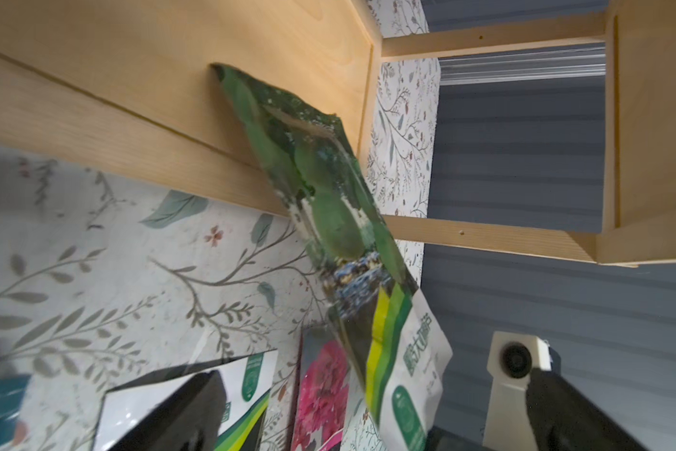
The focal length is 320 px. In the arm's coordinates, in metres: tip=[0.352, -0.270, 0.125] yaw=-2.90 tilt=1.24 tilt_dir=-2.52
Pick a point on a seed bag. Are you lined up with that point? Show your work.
Seed bag: pixel (388, 333)
Going straight down, the gripper lands at: (127, 325)
Error right in the image ≈ 0.051 m
Error up in the image ≈ -0.010 m
Image right, in the arm's axes = (cos(yaw), sin(yaw)) = (cos(-2.90), sin(-2.90)) = (-0.971, -0.239)
Image up, in the arm's axes = (-sin(yaw), cos(yaw)) = (0.239, -0.971)
Move = error right × image right + error up × image up = 0.051 × (-0.971, -0.239) + (-0.010) × (0.239, -0.971) = (-0.052, -0.002) m
Target = tip + move = (0.352, -0.270) + (-0.052, -0.002) = (0.300, -0.272) m
Length of the move = √((-0.052)² + (-0.002)²) = 0.052 m
Lined up (within 0.02 m)? 0.052 ≥ 0.02, so no
